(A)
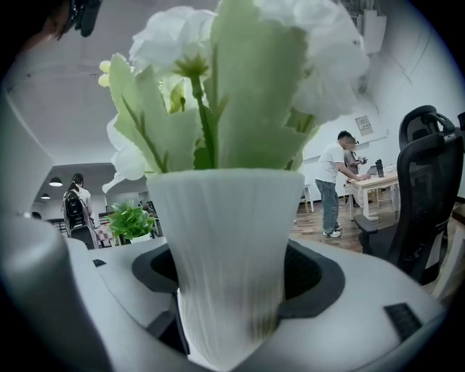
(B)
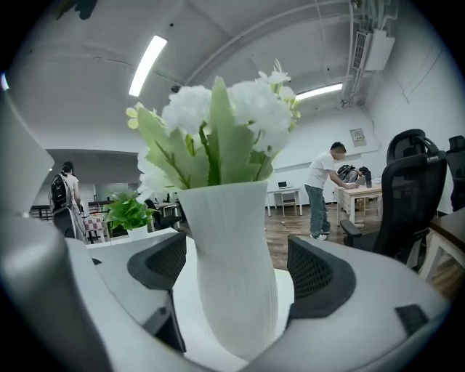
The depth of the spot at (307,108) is 2.71 m.
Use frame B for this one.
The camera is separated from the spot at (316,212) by 1.40 m.
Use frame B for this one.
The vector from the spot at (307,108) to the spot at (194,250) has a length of 4.36 m.
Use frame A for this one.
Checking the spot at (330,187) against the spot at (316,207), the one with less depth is the spot at (330,187).
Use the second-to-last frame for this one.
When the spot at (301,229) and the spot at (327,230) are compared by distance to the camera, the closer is the spot at (327,230).
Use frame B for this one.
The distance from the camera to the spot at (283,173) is 3.85 m.
